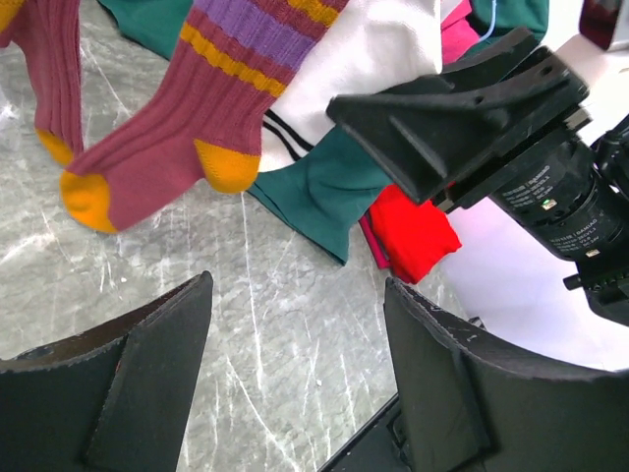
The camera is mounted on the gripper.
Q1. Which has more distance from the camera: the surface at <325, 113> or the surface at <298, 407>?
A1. surface at <298, 407>

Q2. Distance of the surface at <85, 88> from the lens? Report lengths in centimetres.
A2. 41.9

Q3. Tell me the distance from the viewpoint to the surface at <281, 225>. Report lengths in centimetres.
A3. 52.6

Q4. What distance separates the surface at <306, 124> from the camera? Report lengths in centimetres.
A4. 24.4

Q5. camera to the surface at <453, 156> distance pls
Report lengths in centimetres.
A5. 22.0

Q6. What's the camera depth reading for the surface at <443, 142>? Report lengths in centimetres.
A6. 21.9

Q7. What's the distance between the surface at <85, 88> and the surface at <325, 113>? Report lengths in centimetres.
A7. 33.6

